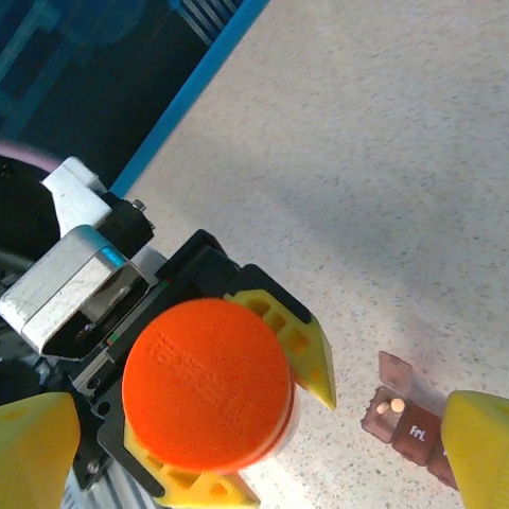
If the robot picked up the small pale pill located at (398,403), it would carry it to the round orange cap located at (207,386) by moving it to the left in the frame.
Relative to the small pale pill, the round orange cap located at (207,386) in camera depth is closer.
